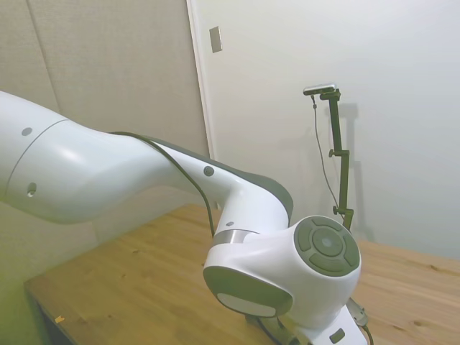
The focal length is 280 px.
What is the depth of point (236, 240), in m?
0.330
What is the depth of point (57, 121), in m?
0.291
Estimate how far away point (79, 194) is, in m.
0.278
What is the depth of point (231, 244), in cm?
32.9
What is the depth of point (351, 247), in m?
0.288
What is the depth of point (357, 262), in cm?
28.3
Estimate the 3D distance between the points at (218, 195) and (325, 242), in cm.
16.7
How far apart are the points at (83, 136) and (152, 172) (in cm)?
8.4
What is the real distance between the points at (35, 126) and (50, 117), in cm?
2.1
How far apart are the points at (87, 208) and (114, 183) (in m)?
0.037
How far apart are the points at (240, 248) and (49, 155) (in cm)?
21.7
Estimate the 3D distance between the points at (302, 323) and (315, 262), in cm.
12.4
